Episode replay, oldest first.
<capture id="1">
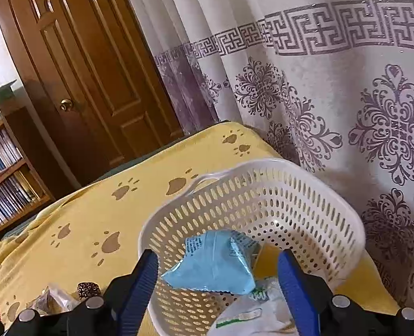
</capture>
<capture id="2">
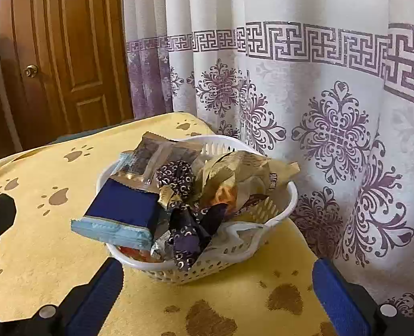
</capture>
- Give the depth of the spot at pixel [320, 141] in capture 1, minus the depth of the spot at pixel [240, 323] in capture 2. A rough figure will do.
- 92 mm
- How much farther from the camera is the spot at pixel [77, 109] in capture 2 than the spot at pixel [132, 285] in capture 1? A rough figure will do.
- 1177 mm
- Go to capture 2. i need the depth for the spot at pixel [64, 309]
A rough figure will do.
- around 65 mm
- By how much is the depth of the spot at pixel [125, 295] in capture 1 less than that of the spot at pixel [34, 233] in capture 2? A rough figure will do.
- 191 mm
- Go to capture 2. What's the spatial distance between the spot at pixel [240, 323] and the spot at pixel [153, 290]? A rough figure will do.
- around 86 mm
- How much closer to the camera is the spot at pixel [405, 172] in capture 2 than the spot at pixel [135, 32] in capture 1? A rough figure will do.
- 1021 mm
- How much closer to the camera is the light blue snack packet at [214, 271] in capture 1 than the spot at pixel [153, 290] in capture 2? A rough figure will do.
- 38 mm
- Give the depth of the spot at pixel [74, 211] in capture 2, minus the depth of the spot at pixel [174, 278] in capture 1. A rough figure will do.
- 133 mm
